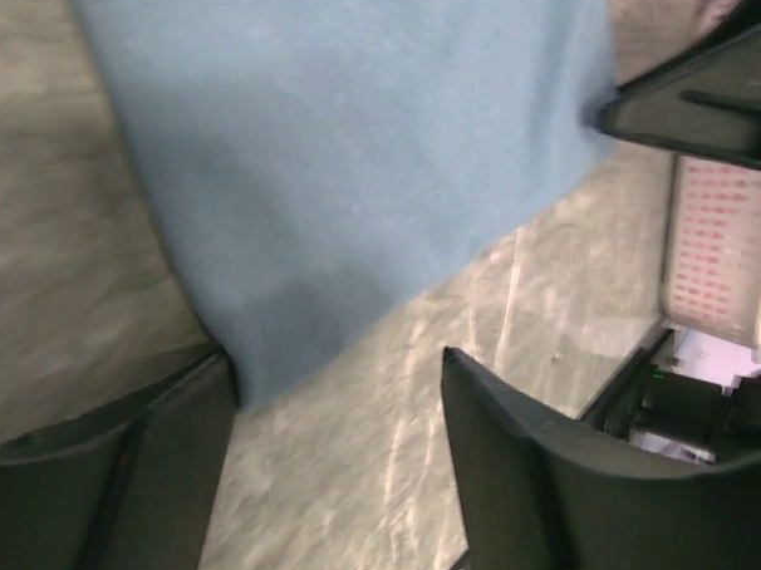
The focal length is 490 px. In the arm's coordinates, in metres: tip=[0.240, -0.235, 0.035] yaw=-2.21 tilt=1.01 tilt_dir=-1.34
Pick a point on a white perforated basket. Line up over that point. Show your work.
White perforated basket: at (712, 294)
Spot straight below the gripper: (298, 342)
Error right in the image ≈ 0.447 m
Error up in the image ≈ -0.030 m, ignoring height (the point only appears above the landing spot because of the viewpoint)
Image right, in the arm's axes = (cos(yaw), sin(yaw)) = (cos(-2.21), sin(-2.21)) = (-0.597, -0.803)
Image up, in the arm's axes = (-sin(yaw), cos(yaw)) = (0.803, -0.597)
Move = error right × image right + error up × image up = 0.447 × (-0.597, -0.803) + (-0.030) × (0.803, -0.597) = (-0.291, -0.341) m
Goal = tip + move = (0.240, -0.235) + (-0.291, -0.341) = (-0.051, -0.576) m
Length of the move = √((-0.291)² + (-0.341)²) = 0.448 m
Lined up already (within 0.02 m)? 0.448 ≥ 0.02, so no
